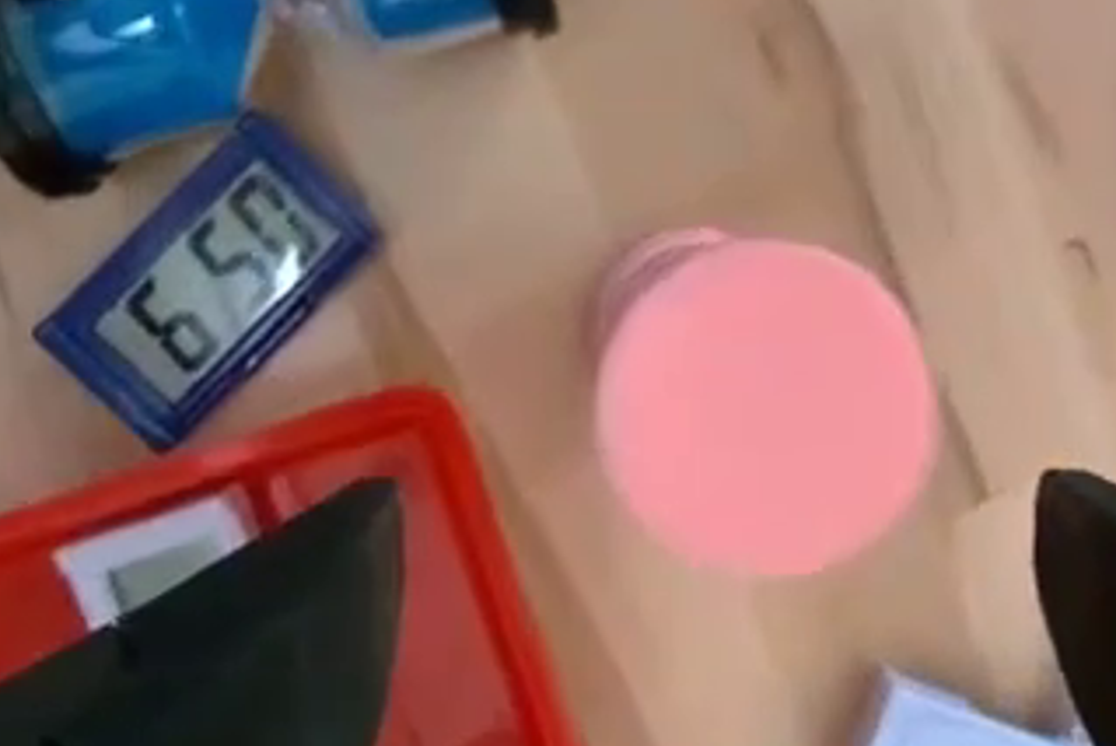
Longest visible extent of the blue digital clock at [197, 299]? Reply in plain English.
In real life, the blue digital clock at [197, 299] is about 6.1 centimetres long.
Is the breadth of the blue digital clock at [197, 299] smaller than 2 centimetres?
No
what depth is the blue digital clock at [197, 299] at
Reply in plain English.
The camera is separated from the blue digital clock at [197, 299] by 22.4 centimetres.
